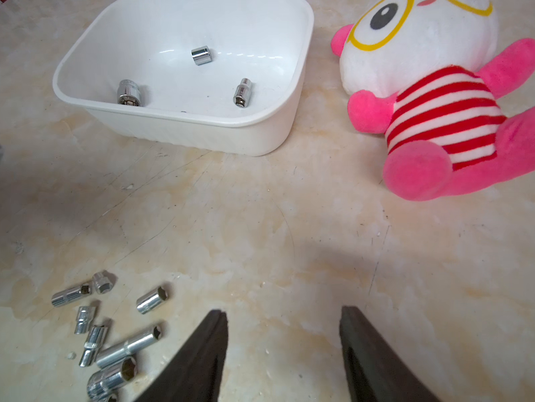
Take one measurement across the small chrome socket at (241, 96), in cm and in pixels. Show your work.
Real span: about 3.3 cm
Opposite edges: (239, 106), (247, 78)
Span in the image = sqrt((247 - 239)^2 + (106 - 78)^2) = 29 px
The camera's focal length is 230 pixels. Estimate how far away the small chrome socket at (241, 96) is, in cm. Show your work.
Depth = focal length * real span / span in the image = 230 * 3.3 / 29 = 26.2 cm
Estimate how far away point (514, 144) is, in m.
0.14
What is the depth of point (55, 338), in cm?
19.1
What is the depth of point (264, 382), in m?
0.16
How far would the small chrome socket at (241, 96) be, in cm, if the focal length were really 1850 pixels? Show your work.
Depth = focal length * real span / span in the image = 1850 * 3.3 / 29 = 210.5 cm
